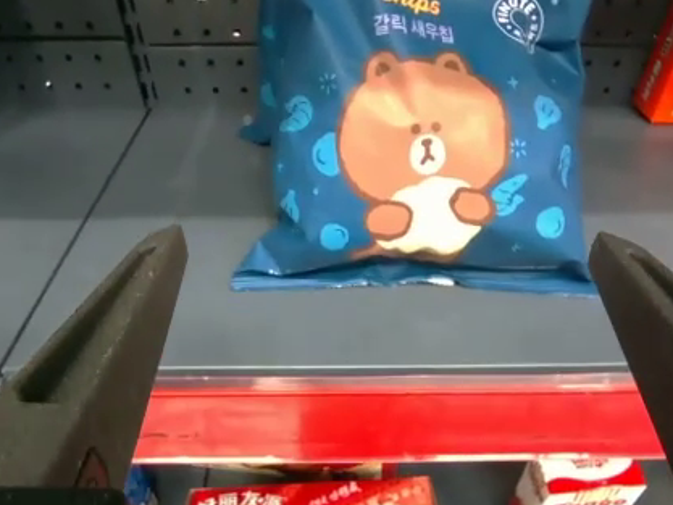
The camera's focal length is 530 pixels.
How far is the bear-printed blue bag at x=423, y=133 from where the picture was taken (cm)? Return JSON.
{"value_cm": 25}
Between the surface at x=601, y=41 and the surface at x=79, y=255, which is nearer the lens? Return JSON.
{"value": "surface at x=79, y=255"}
depth check: the surface at x=110, y=405 beyond the surface at x=486, y=431? Return JSON.
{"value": false}
distance from camera to the surface at x=544, y=320 (cm)? Return JSON.
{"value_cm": 27}
